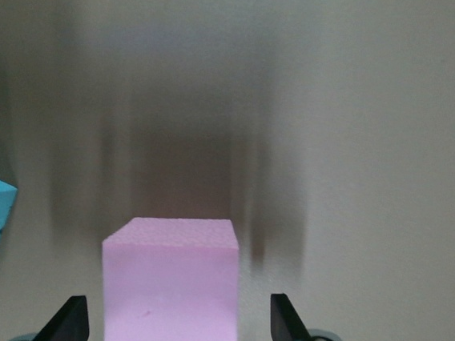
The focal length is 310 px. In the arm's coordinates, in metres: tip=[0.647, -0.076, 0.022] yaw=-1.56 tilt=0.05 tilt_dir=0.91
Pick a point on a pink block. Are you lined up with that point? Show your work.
Pink block: pixel (171, 269)
Going straight down, the gripper lands at: (180, 298)
Offset right in the image ~ -0.001 m
Offset up in the image ~ 0.028 m
Image right, in the arm's axes = (cos(yaw), sin(yaw)) = (cos(-1.56), sin(-1.56)) = (0.011, -1.000)
Image up, in the arm's axes = (-sin(yaw), cos(yaw)) = (1.000, 0.011)
Move = offset right * image right + offset up * image up = -0.001 * (0.011, -1.000) + 0.028 * (1.000, 0.011) = (0.028, 0.001) m
New position = tip + move = (0.647, -0.076) + (0.028, 0.001) = (0.675, -0.075) m
Length of the move = sqrt(0.028**2 + 0.001**2) = 0.028 m
Lined up (within 0.02 m)? 0.028 >= 0.02, so no
